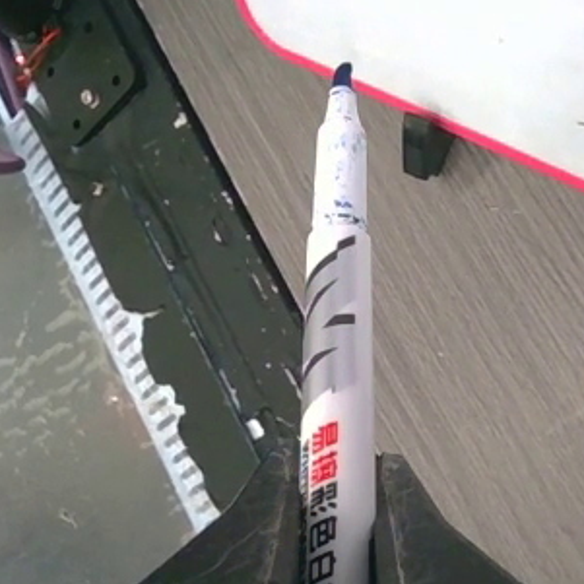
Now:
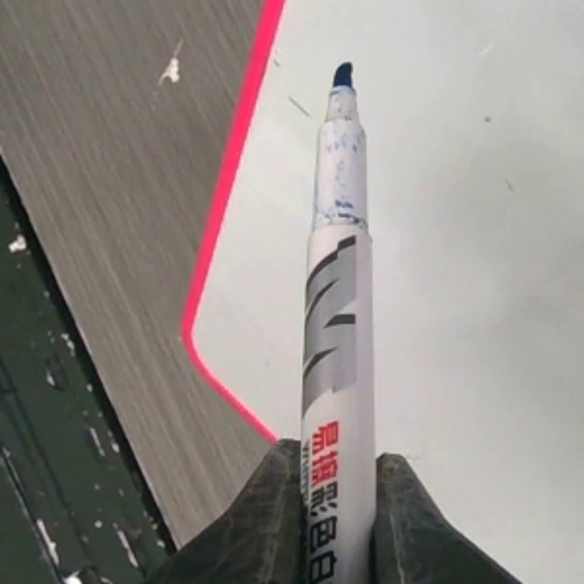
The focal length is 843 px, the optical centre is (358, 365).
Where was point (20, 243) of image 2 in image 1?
[182, 119]
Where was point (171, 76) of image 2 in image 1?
out of view
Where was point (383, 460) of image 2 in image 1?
on the gripper
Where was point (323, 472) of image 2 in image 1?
moved
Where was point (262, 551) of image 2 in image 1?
on the gripper
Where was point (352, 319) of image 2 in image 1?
moved
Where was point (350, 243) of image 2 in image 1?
moved
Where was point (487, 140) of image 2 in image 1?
out of view
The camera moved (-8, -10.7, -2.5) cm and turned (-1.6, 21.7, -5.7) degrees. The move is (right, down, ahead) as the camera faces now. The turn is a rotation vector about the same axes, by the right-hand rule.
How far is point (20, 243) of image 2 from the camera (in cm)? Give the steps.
Match in image 1: (182, 119)
Lens distortion: small
Corrected for the turn = (182, 119) rotated by (1.6, -21.7, 5.7) degrees = (-169, 12)
Disparity in y = 12 - 243 = -231 px
Pixels from centre = 12 - 365 = -353 px
Depth = (focal length · move down - pixels from centre · move ahead) / disparity = (843 · (-10.7) - (-353) · (-2.5)) / (-231) = (-9020.1 - 882.5) / (-231) = -9902.6 / (-231) = 42.9 cm
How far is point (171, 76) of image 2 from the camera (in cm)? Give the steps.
Match in image 1: out of view, so can't triangulate
Depth ≈ 40.7 cm
